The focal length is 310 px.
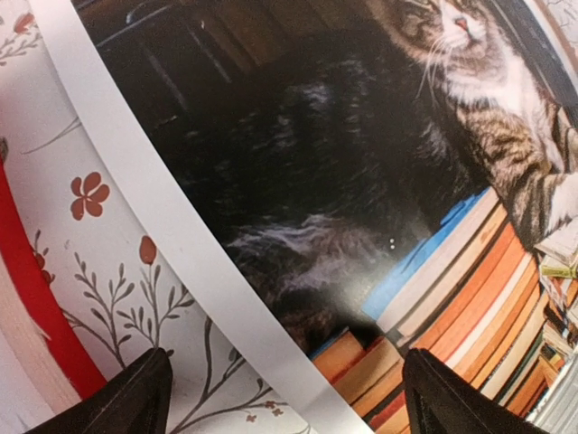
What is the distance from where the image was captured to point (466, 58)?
0.12 m

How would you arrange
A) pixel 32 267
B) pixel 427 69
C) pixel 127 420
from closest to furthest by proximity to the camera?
pixel 127 420 → pixel 32 267 → pixel 427 69

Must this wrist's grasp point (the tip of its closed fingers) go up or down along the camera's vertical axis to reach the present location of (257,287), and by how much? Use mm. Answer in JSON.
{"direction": "up", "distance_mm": 28}

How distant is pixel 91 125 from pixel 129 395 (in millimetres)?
85

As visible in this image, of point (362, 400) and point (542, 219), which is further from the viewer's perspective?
point (542, 219)

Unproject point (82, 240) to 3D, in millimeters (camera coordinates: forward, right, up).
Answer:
(91, -71, -9)

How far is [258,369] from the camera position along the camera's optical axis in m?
0.10

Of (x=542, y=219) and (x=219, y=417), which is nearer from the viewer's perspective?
(x=219, y=417)

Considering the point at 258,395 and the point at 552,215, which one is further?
the point at 552,215

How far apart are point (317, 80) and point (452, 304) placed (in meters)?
0.11

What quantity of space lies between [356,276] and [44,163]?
121mm

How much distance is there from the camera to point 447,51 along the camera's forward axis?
0.12 metres

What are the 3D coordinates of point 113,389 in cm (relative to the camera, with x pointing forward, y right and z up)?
(6.3, -4.6, -4.6)

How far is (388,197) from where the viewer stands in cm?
10.9

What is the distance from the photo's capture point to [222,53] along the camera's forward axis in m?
0.10

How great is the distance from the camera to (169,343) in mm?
96

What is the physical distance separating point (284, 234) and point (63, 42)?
111 millimetres

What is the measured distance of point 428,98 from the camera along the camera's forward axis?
0.12 meters

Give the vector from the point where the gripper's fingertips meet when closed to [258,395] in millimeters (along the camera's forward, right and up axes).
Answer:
(8, -11, -17)

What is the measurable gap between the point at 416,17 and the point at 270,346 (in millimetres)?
156

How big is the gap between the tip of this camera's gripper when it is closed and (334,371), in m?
0.02

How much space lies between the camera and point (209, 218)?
9.5cm

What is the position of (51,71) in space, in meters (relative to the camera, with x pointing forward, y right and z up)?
(0.088, -0.092, 0.055)

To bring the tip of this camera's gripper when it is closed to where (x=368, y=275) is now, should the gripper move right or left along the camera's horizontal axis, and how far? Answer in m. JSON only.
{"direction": "right", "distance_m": 0.029}

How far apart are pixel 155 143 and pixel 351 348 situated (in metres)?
0.10

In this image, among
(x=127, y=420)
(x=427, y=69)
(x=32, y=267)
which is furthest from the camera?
(x=427, y=69)

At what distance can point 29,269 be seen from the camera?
0.08 m
